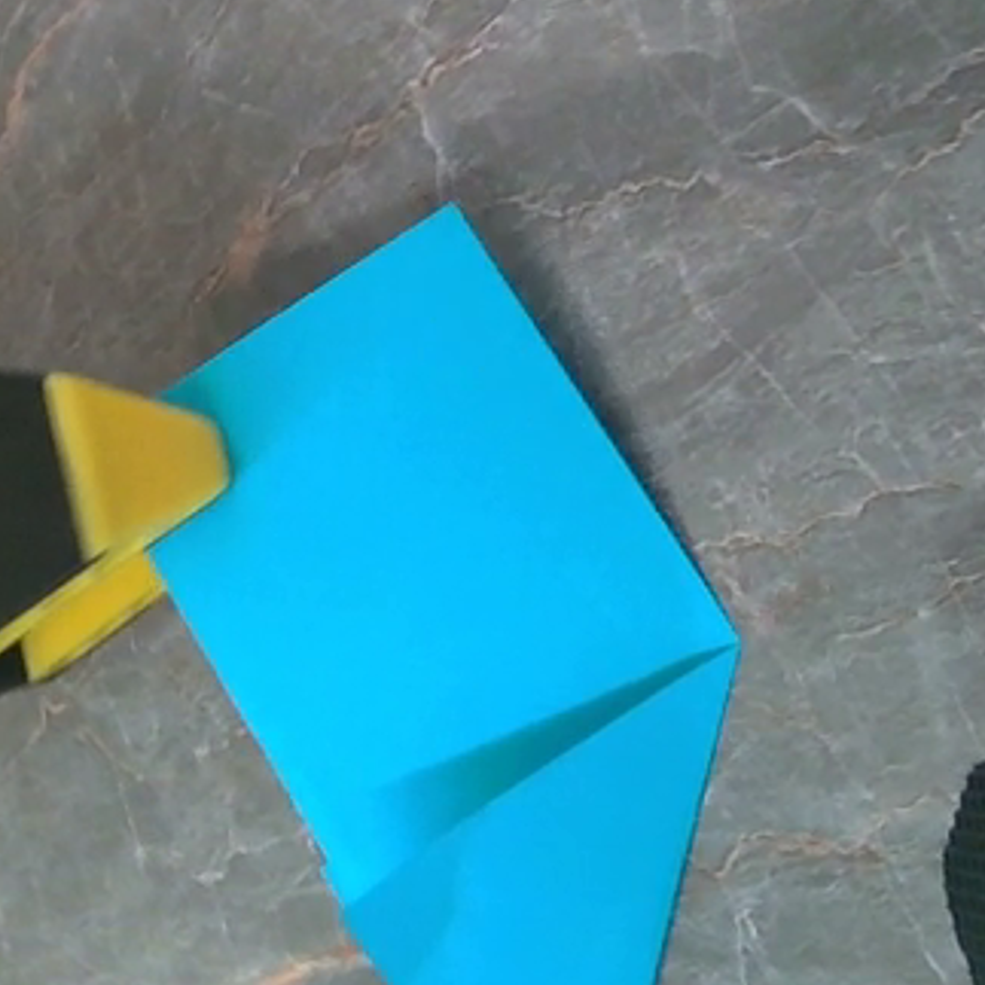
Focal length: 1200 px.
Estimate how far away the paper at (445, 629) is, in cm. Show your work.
True size ≈ 14.6 cm
Opposite edges: (255, 333), (658, 959)
Apparent size = √((658 − 255)² + (959 − 333)²) = 745 px
Distance from the camera = focal length × true size / apparent size = 1200 × 14.6 / 745 = 23.5 cm
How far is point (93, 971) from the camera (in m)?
0.330
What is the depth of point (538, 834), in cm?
22.7
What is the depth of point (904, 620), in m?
0.202
